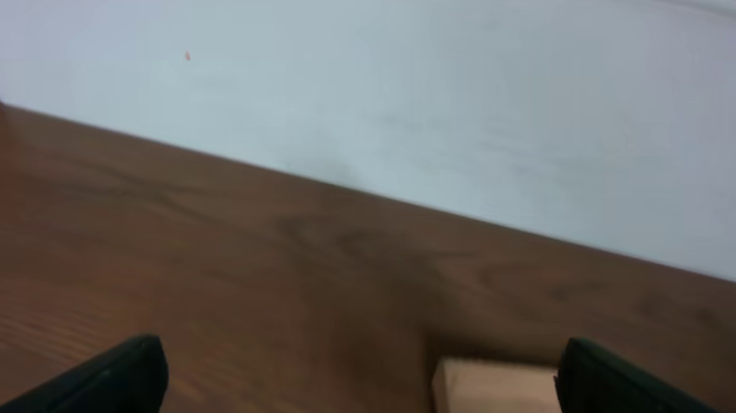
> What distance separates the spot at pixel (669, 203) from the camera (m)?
That's 0.585 m.
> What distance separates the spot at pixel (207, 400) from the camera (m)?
That's 0.432 m.
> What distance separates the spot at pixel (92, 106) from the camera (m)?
That's 0.646 m.
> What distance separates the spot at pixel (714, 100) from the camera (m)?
That's 0.475 m.
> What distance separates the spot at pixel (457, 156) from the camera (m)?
That's 0.591 m.
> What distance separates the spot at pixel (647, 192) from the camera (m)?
That's 0.578 m.
